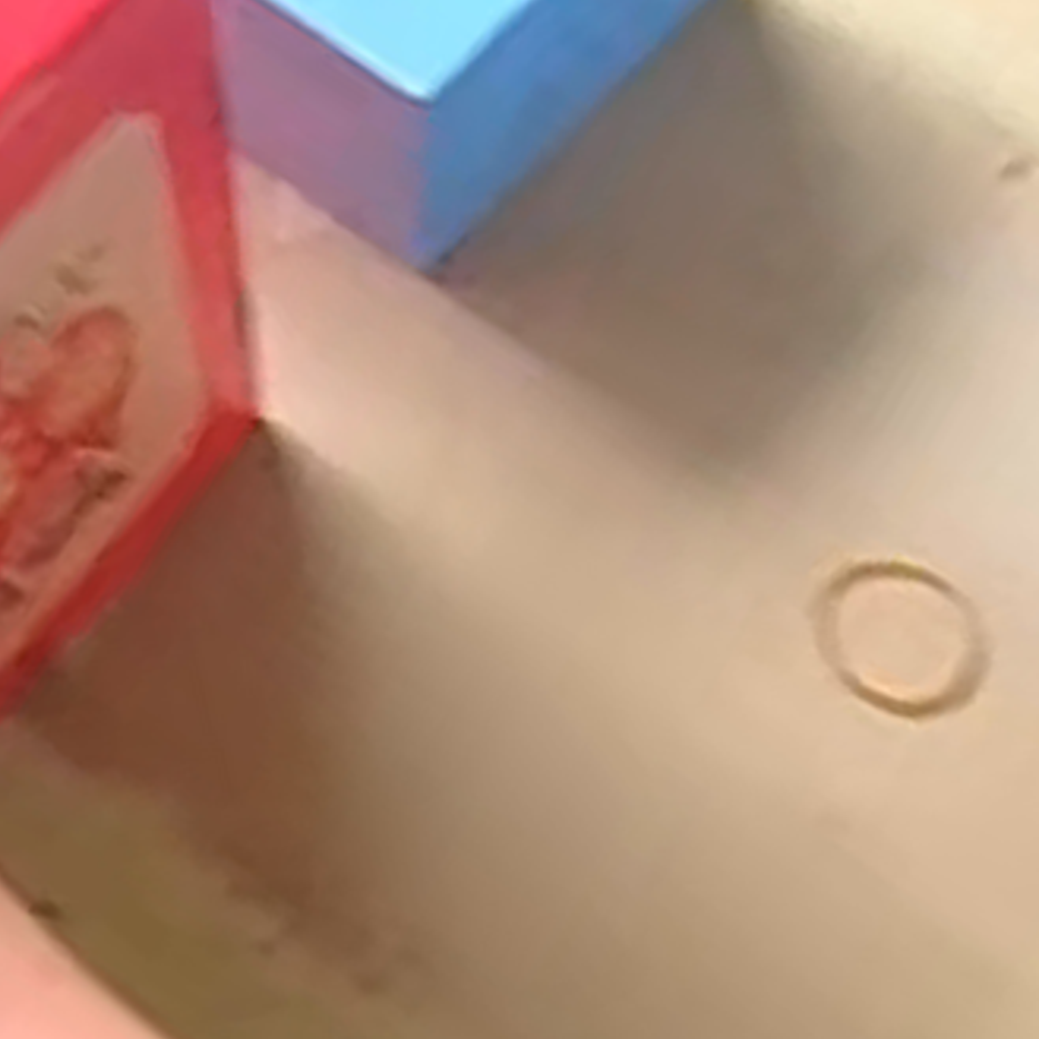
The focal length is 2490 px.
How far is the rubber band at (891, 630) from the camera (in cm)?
85.5
